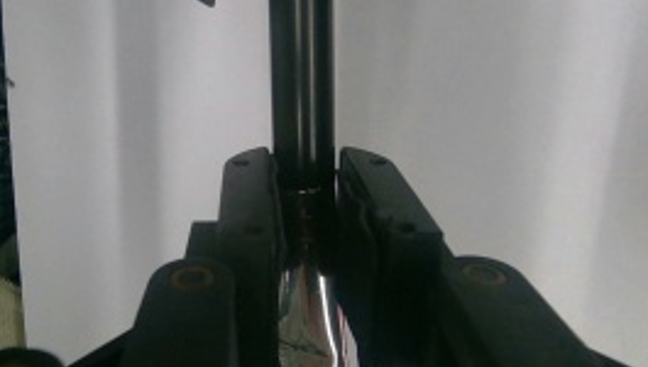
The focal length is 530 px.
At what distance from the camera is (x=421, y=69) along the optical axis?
0.199m

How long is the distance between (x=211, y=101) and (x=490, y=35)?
10.4 centimetres

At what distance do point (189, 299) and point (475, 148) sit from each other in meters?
0.168

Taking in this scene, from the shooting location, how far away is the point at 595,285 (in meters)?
0.235

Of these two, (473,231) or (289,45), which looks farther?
(473,231)

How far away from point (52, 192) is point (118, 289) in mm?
46

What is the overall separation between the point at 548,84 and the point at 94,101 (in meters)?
0.168

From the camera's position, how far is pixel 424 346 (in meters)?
0.076

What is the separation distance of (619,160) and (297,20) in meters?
0.186

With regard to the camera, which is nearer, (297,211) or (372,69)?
(297,211)

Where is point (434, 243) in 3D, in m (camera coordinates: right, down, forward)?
(0.014, 0.008, 0.072)

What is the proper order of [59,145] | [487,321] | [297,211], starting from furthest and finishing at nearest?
[59,145], [297,211], [487,321]

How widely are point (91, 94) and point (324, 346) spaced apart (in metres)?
0.137

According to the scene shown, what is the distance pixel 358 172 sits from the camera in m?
0.085

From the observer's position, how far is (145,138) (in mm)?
189

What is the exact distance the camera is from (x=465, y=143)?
0.687ft

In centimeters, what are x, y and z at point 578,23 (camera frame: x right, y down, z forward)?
(9.2, -5.9, 20.3)

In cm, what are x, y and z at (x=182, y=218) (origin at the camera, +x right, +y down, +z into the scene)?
(-5.5, 1.4, 20.0)

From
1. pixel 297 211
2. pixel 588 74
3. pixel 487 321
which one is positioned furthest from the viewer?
pixel 588 74

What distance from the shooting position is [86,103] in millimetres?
182

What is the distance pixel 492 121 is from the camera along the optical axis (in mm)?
209

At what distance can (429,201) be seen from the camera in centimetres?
21.4

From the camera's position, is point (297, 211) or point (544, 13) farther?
point (544, 13)
